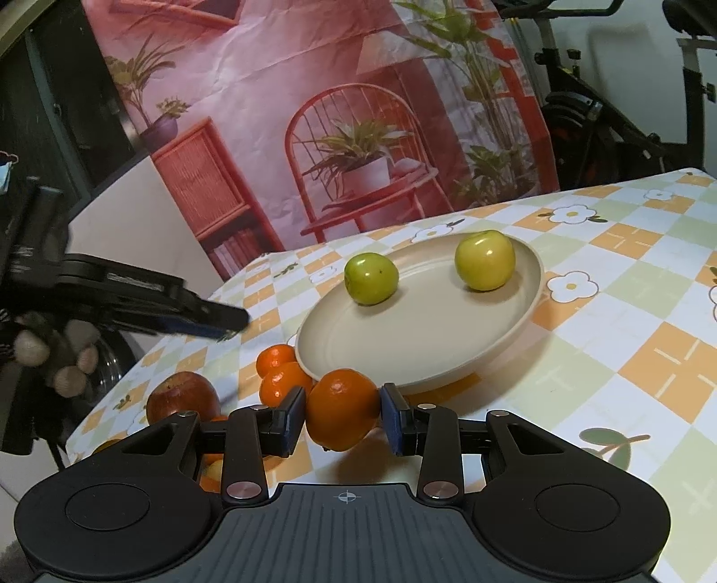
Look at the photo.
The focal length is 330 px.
In this photo, does the spot at 473,177 lie less than 60 centimeters from the point the shot was taken from? Answer yes or no. -> no
In this photo, does the spot at 323,231 lie less than 200 centimeters from the point the shot was taken from? Answer yes or no. -> yes
In this photo, does the spot at 395,282 lie less than 70 centimeters from the point the shot was taken from? Answer yes or no. -> yes
In this photo, does the spot at 412,309 lie less than 40 centimeters from the point the shot was taken from? Answer yes or no. -> yes
In this photo, does the spot at 162,348 lie less than 20 centimeters from the point the shot was taken from? Answer yes or no. -> no
In this photo, does the spot at 182,256 lie less than 200 centimeters from the point the shot was taken from? Answer yes or no. -> yes
